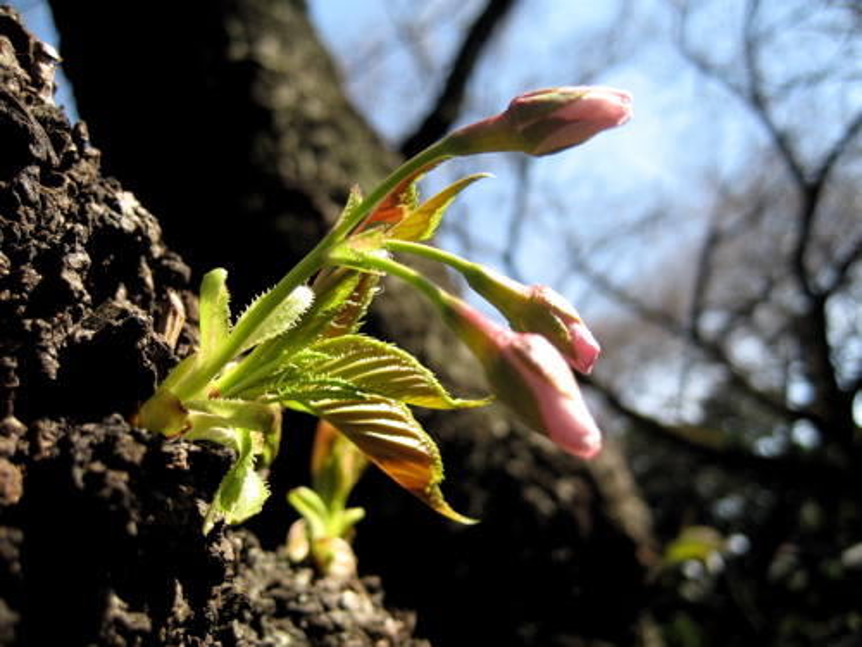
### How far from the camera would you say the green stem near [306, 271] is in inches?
About 3.4in.

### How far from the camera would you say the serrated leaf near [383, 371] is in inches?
About 3.7in.

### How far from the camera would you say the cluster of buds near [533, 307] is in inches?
About 3.4in.

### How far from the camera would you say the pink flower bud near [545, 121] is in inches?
About 3.4in.

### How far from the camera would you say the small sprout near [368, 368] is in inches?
About 3.7in.

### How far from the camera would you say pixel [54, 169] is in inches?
About 3.6in.

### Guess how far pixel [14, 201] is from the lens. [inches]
About 3.3in.

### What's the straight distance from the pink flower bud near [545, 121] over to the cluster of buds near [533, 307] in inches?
About 0.7in.

